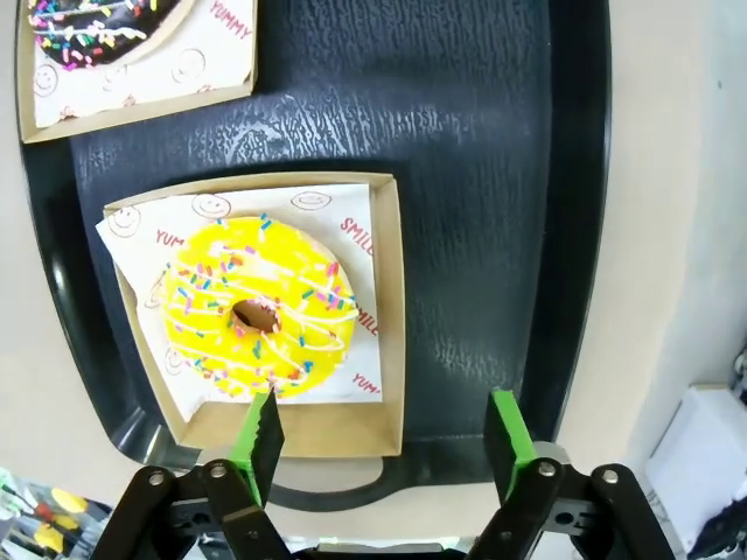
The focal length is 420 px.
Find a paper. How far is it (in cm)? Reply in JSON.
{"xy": [144, 236], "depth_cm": 16.7}
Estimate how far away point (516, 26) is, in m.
0.16
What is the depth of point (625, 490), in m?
0.09
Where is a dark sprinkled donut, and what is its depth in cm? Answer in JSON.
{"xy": [82, 34], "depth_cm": 12.4}
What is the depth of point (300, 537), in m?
0.31
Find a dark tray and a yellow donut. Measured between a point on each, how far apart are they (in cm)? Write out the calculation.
Dark tray: pixel (475, 99), depth ≈ 17.4 cm
Yellow donut: pixel (258, 261), depth ≈ 17.1 cm
Difference across the image ≈ 11.9 cm
Depth difference = 17.4 − 17.1 = 0.3 cm
Distance = √(difference across the image² + depth difference²) = √(11.9² + 0.3²) = 11.9 cm
